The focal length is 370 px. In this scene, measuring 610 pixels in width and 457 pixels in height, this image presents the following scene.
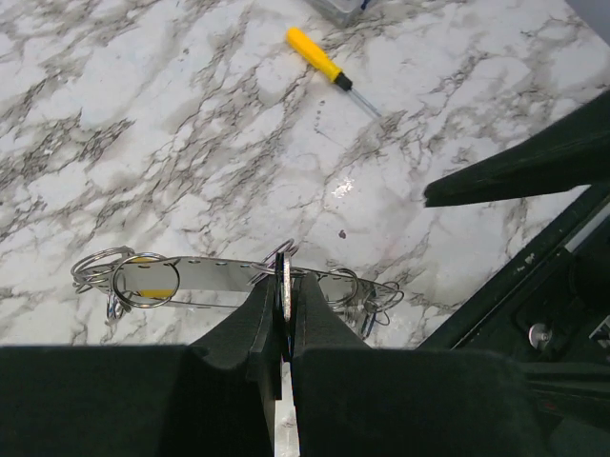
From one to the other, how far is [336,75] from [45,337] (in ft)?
1.320

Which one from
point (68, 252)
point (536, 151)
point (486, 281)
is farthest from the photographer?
point (486, 281)

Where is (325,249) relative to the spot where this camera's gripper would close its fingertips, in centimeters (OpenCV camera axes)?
(2.5, -0.1, 24.6)

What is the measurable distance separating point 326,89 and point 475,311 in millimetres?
301

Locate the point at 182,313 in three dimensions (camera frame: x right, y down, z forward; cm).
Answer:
(-12.4, 7.9, 36.7)

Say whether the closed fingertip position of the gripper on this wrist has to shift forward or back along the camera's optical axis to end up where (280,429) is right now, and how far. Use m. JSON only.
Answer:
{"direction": "back", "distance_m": 0.037}

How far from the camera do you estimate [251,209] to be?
1.298ft

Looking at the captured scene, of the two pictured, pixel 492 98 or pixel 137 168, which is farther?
pixel 492 98

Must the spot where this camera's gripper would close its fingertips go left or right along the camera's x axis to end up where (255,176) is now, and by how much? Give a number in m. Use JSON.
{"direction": "left", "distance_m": 0.050}

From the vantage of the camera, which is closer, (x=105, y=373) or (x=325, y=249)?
(x=105, y=373)

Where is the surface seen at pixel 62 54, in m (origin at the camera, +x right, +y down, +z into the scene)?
(-0.273, -0.198, 0.410)

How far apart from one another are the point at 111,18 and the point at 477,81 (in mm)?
442

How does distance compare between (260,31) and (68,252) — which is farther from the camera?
(260,31)

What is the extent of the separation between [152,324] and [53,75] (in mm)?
293

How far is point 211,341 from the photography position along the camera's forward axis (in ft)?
0.265

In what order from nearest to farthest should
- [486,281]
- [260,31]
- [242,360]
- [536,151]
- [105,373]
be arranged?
[105,373] → [242,360] → [536,151] → [486,281] → [260,31]

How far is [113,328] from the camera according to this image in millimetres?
358

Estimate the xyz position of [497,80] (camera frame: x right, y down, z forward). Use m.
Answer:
(0.236, -0.191, 0.463)

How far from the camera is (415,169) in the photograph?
425mm

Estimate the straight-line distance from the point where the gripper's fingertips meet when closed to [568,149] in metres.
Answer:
0.106

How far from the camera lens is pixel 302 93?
1.412ft

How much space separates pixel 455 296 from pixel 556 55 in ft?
1.153

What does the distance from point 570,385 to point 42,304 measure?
41.5cm

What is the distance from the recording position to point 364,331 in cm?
38.0

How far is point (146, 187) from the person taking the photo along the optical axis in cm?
38.9

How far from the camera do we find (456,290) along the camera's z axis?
40.2 cm

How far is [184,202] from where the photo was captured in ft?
1.280
